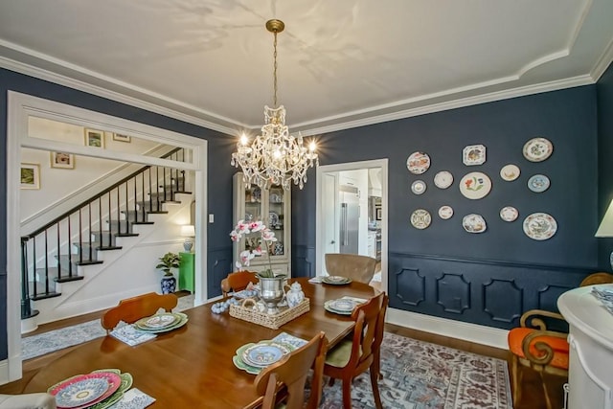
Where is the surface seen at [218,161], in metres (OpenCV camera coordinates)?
(-1.30, -0.64, 4.18)

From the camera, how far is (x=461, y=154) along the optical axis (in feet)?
10.5

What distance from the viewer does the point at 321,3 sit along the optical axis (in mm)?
1757

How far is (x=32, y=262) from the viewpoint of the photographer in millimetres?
3992

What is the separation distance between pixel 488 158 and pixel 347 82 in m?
1.73

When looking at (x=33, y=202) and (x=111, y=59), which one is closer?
(x=111, y=59)

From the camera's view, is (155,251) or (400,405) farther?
(155,251)

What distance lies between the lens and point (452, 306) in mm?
3219

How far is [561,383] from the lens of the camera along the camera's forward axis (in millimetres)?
1868

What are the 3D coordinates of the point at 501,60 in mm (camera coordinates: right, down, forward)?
(1664, -1227, 2414)

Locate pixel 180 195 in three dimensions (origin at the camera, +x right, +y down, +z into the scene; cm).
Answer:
(-237, -16, 531)

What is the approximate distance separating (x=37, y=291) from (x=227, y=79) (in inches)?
150

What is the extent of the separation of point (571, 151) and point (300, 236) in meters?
3.35

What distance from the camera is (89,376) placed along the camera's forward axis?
1.11m

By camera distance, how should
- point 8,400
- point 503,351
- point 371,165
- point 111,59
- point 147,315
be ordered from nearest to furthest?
point 8,400
point 147,315
point 111,59
point 503,351
point 371,165

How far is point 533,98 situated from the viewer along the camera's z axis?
2840 mm

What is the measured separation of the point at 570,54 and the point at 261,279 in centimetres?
292

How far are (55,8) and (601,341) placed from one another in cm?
325

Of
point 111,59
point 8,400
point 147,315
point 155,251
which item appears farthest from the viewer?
point 155,251

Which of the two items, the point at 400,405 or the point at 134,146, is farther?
the point at 134,146

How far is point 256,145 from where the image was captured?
234 centimetres

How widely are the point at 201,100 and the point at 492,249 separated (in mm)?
3644

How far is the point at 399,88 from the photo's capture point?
2.98 m
